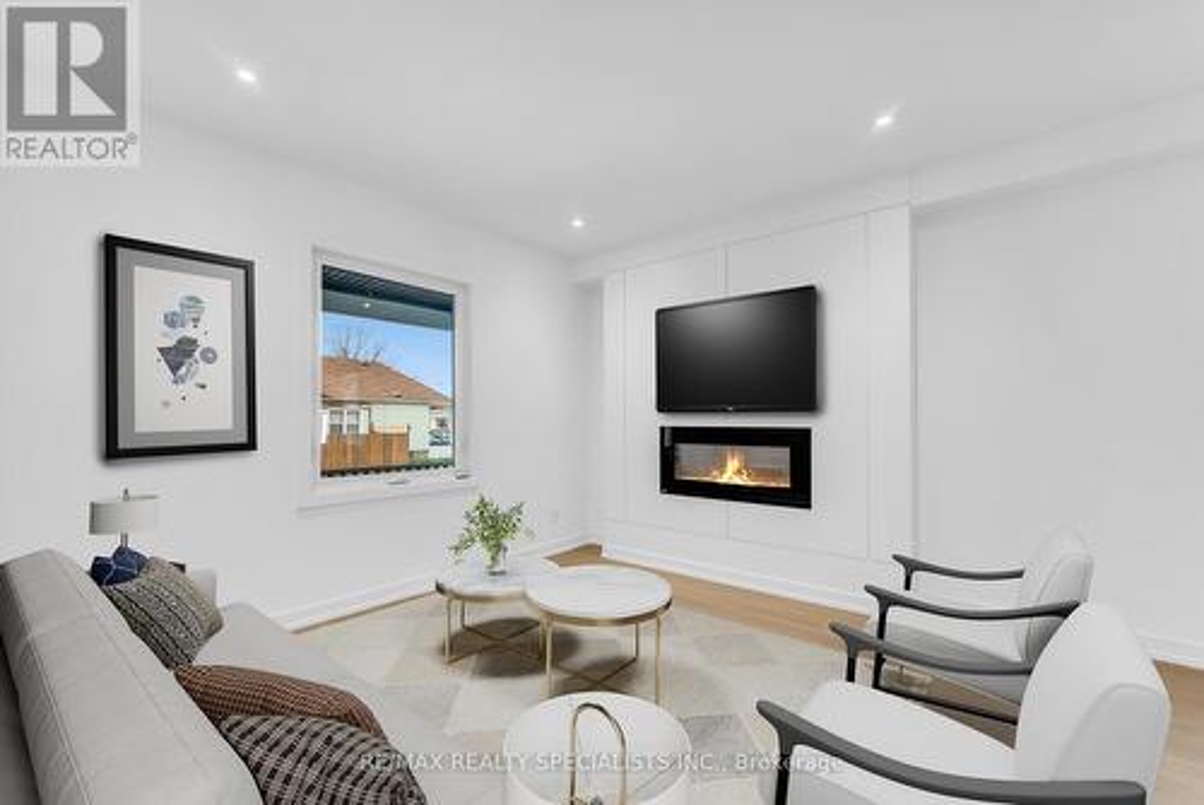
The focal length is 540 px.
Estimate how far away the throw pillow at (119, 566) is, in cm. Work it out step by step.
Endpoints: (92, 579), (144, 554)
Actual span: about 20.4 cm
Apparent span = sqrt((144 - 92)^2 + (579 - 554)^2) = 58 px
Depth = focal length * actual span / apparent span = 540 * 20.4 / 58 = 189.9 cm
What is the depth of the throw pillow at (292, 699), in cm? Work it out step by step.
Endpoints: (174, 670), (385, 737)
Actual span: about 41.3 cm
Apparent span = sqrt((385 - 174)^2 + (737 - 670)^2) = 221 px
Depth = focal length * actual span / apparent span = 540 * 41.3 / 221 = 100.9 cm
